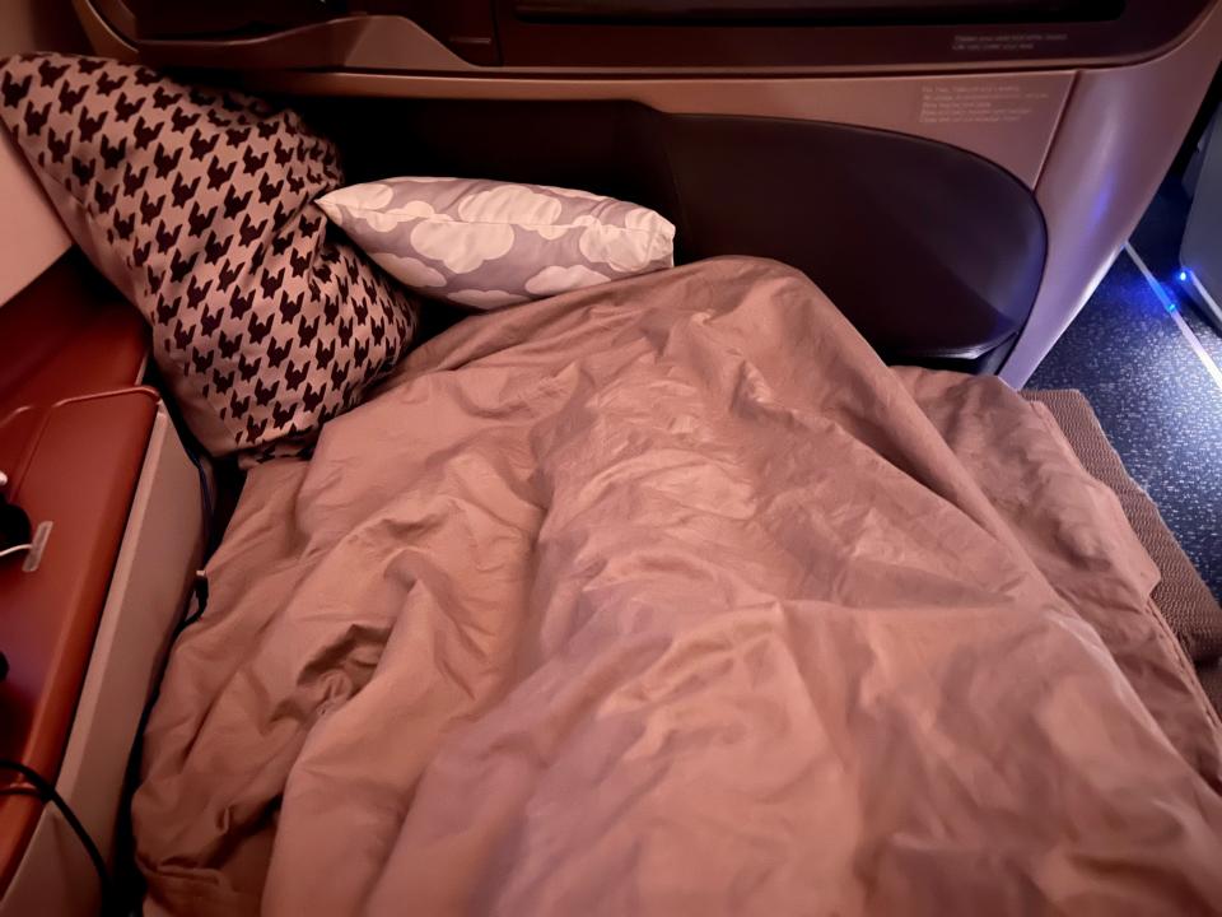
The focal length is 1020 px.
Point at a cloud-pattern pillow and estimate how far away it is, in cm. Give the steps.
Location: (498, 237)
Endpoints: (332, 222), (671, 250)
Size in pixels = √((671 − 332)² + (250 − 222)²) = 340 px
Physical size ≈ 35.0 cm
Depth = focal length × physical size ÷ size in pixels = 1020 × 35.0 ÷ 340 = 105.0 cm
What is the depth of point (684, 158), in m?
1.101
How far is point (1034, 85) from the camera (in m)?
1.044
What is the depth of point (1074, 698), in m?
0.701
